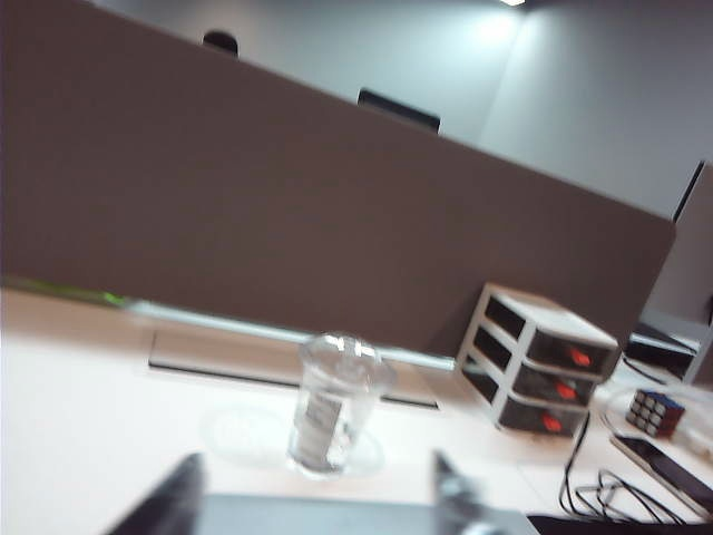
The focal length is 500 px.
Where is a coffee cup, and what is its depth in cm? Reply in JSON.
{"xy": [331, 407], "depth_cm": 44.3}
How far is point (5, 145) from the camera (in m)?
0.56
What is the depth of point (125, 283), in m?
0.65
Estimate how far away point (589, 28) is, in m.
3.58
